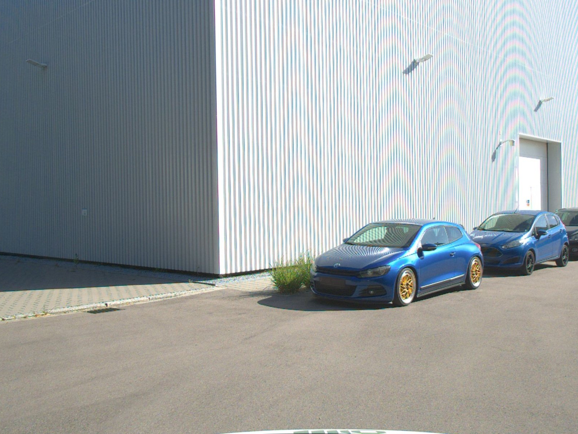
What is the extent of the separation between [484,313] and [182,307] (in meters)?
4.91

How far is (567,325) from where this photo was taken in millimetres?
8089

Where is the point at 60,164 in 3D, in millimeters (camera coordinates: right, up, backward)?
(-7129, 1550, -18431)

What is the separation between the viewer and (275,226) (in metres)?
14.2

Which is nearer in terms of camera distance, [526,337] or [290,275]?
[526,337]

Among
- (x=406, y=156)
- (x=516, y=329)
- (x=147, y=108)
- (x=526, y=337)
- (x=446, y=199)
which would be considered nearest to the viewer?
(x=526, y=337)

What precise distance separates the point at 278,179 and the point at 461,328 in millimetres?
7360

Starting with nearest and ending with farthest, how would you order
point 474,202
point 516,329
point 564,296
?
point 516,329 → point 564,296 → point 474,202

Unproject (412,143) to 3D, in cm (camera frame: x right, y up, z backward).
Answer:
(395, 225, -1856)

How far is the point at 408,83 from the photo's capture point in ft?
60.4

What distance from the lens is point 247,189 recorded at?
44.7 ft

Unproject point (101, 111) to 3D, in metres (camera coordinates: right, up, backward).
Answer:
(-5.27, 2.82, -16.56)

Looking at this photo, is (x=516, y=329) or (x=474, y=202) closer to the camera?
(x=516, y=329)

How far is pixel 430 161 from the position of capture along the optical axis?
19365 millimetres

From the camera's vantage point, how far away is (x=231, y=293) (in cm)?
1138

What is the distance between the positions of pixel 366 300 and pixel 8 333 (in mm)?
5209

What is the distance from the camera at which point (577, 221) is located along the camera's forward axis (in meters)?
19.9

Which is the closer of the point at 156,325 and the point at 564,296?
the point at 156,325

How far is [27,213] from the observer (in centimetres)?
2025

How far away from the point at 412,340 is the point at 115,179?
11.1 m

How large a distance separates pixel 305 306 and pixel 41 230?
1296 centimetres

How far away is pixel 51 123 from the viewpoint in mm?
18826

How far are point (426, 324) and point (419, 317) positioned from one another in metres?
0.57
